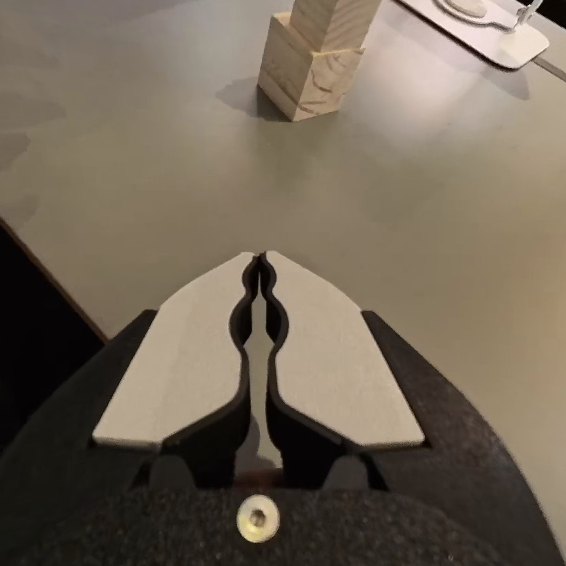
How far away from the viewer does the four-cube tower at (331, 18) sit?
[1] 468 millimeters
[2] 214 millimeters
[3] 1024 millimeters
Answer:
[2]
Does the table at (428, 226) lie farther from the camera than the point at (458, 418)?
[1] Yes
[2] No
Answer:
[1]
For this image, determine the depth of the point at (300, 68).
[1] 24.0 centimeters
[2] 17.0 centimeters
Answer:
[1]
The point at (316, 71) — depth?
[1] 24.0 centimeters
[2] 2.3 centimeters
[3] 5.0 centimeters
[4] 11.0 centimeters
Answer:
[1]
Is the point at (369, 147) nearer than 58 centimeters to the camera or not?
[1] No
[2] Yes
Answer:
[2]
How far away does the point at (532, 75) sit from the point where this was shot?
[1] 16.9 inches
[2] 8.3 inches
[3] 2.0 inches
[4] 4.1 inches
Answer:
[1]
